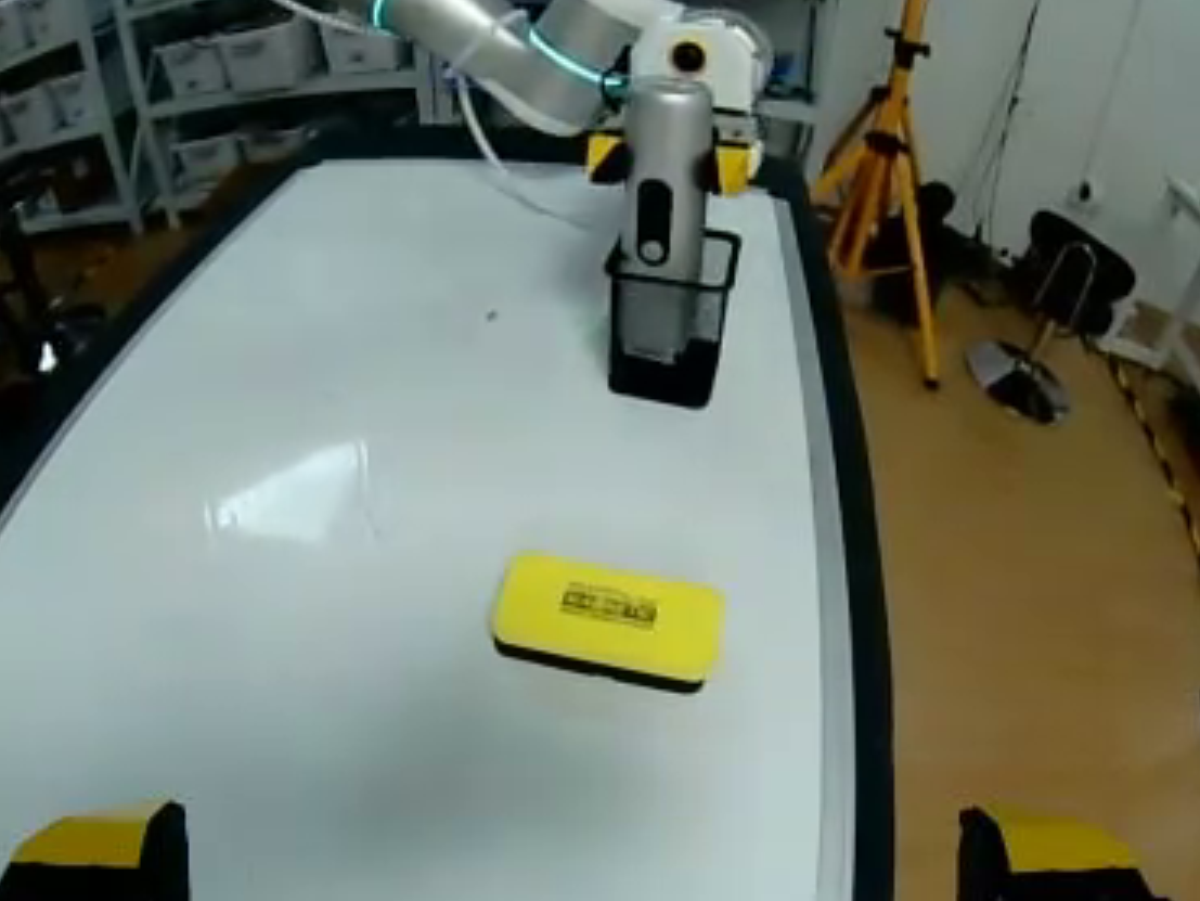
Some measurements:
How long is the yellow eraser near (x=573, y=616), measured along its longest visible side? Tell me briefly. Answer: The length of the yellow eraser near (x=573, y=616) is about 10.8cm.
